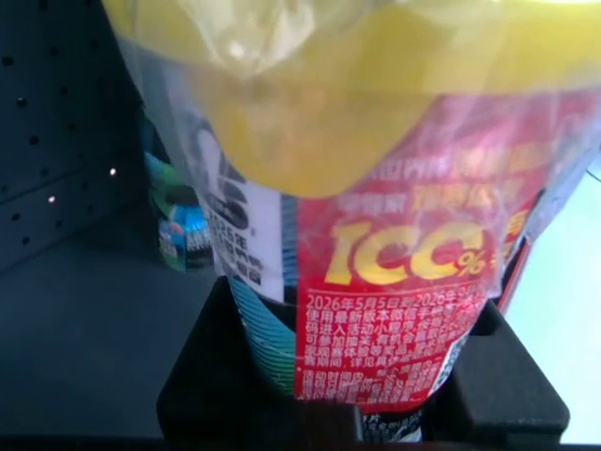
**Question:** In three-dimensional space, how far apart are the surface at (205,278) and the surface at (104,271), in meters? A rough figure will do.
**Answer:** ~0.07 m

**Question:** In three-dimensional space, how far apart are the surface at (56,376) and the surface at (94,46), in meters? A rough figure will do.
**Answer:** ~0.21 m

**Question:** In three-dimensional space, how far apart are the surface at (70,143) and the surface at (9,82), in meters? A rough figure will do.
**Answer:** ~0.06 m

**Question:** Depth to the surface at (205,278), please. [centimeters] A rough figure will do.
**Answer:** ~33 cm

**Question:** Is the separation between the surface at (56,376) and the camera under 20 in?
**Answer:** Yes

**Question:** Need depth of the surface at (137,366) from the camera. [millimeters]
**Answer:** ~266 mm

